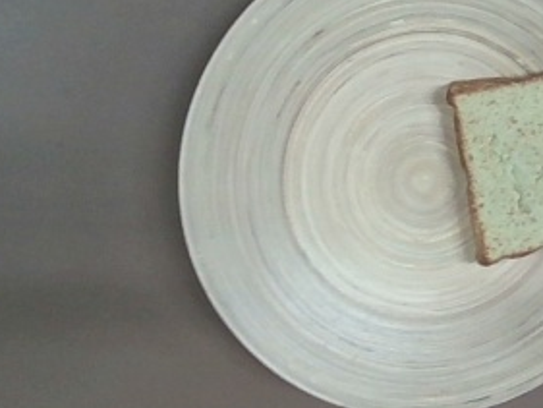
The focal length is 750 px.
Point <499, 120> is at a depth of 43.9 cm.
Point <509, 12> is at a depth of 43.4 cm.
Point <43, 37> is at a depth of 46.2 cm.
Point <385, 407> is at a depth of 47.1 cm.
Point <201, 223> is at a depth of 45.2 cm.
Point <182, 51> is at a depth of 46.5 cm.
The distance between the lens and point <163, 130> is 47.3 cm.
